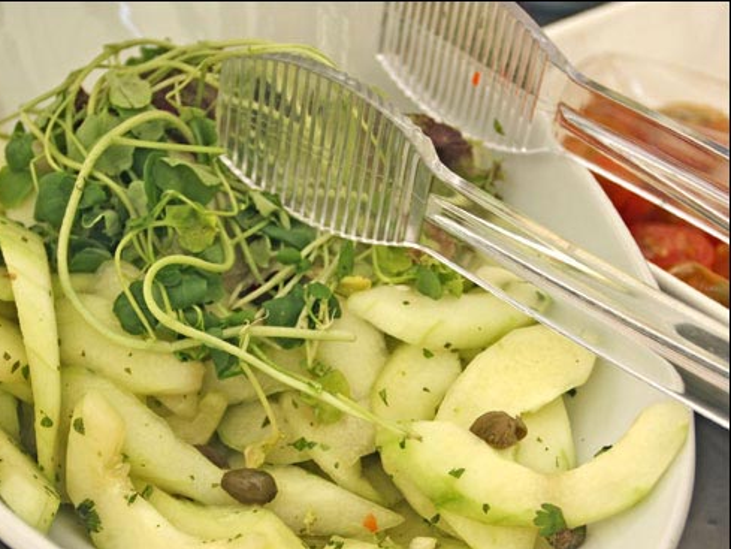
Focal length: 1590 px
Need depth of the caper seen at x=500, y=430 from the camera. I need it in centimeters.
33.0 centimeters
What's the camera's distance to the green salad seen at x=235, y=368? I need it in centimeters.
34.8 centimeters
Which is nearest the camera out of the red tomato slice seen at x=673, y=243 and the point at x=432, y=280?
the point at x=432, y=280
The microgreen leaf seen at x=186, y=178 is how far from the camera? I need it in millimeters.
371 millimeters
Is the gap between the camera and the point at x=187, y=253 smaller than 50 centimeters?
yes
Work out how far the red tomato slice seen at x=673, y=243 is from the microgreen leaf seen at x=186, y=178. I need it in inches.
5.4 inches
